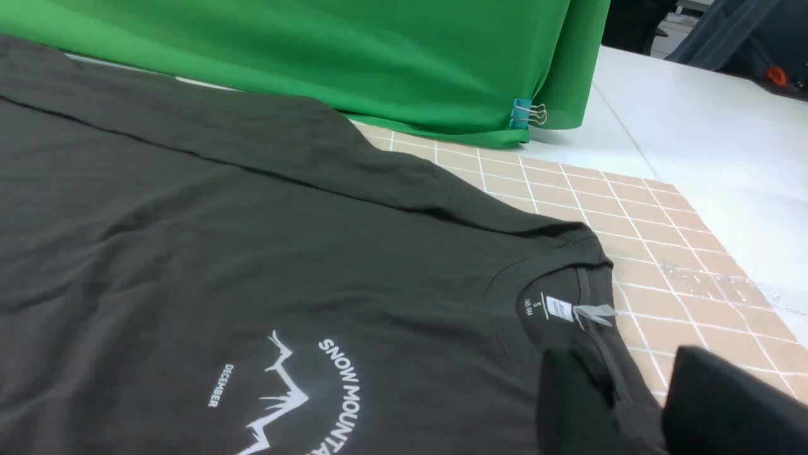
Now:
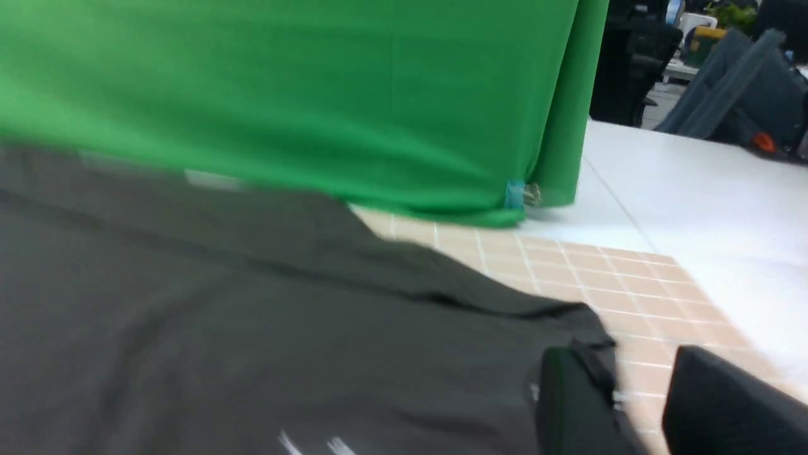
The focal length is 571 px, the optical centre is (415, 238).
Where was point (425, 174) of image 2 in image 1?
[427, 86]
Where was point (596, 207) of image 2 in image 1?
[602, 132]
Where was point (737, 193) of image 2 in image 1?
[745, 127]
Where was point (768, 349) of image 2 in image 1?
[763, 278]
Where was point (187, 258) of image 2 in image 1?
[178, 159]
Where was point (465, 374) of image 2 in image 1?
[459, 287]
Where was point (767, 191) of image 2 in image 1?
[775, 127]
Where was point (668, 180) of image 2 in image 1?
[676, 110]
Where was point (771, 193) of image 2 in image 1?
[779, 128]
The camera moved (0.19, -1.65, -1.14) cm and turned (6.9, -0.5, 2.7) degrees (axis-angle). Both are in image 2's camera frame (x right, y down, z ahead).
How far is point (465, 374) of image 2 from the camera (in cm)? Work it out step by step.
In image 1: (459, 287)
Lens distortion: small
Without the rotation = (459, 287) rotated by (-6.9, 0.5, -2.7) degrees = (469, 355)
Parallax in y = 355 - 374 = -19 px
Pixels from centre = 355 - 238 = 117 px
Depth = (focal length * move down - pixels from centre * move ahead) / parallax = (571 * (-1.65) - 117 * (-1.14)) / (-19) = (-942.15 - (-133.38)) / (-19) = -808.77 / (-19) = 42.6 cm
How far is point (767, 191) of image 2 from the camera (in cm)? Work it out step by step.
In image 1: (775, 127)
Lens distortion: small
Without the rotation = (775, 127) rotated by (-6.9, 0.5, -2.7) degrees = (772, 180)
Parallax in y = 180 - 191 = -11 px
Pixels from centre = 180 - 238 = -58 px
Depth = (focal length * move down - pixels from centre * move ahead) / parallax = (571 * (-1.65) - (-58) * (-1.14)) / (-11) = (-942.15 - 66.12) / (-11) = -1008.27 / (-11) = 91.7 cm
